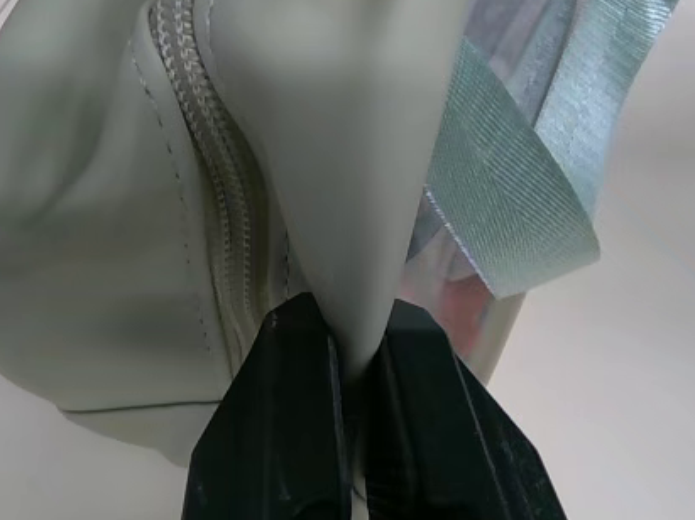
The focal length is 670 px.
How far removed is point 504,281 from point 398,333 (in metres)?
0.037

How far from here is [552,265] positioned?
0.362 feet

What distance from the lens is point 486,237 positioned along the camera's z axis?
0.324ft

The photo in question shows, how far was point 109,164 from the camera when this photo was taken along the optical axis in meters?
0.091

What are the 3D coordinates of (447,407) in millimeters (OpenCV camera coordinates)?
(10, 15, 68)

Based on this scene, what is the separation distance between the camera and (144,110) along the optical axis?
0.086 meters

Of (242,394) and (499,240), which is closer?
(242,394)

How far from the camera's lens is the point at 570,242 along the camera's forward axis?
10.7cm

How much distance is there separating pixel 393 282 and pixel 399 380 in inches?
0.53

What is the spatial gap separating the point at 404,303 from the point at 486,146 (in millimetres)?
24

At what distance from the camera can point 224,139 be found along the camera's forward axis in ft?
0.280

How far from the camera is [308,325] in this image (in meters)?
0.077

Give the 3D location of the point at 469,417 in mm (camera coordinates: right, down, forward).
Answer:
(12, 16, 68)

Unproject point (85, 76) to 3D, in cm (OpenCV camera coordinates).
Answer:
(-3.7, -2.6, 9.0)

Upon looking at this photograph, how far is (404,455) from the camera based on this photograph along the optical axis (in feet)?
0.212

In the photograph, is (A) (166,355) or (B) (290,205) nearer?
(B) (290,205)

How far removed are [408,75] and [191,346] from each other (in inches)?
2.41

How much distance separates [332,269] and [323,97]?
0.064ft

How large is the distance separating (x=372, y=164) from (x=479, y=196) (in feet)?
0.086

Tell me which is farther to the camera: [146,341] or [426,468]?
[146,341]

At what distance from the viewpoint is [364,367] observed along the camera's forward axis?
0.079 m
